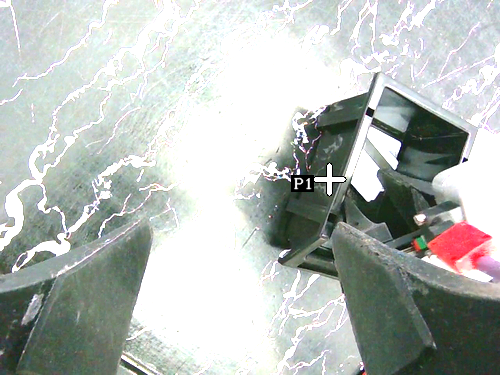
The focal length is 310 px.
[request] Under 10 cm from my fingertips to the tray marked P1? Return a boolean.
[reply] false
